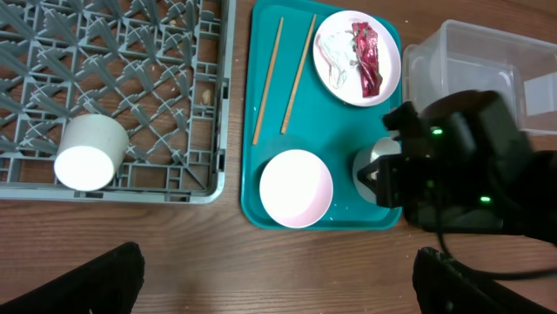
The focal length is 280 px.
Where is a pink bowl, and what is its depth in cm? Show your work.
Location: (297, 180)
Endpoints: (296, 150), (296, 228)
Apparent span = 228 - 150 = 78 px
Real span: about 12.0 cm
Distance = focal length * real span / apparent span = 280 * 12.0 / 78 = 43.1 cm
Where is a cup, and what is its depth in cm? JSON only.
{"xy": [96, 140], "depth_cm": 31.9}
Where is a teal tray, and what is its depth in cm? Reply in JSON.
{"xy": [335, 127], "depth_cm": 52.0}
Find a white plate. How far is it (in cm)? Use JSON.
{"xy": [337, 23], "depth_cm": 52.2}
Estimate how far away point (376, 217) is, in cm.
52.4
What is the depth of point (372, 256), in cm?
51.6
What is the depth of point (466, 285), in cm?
7.0
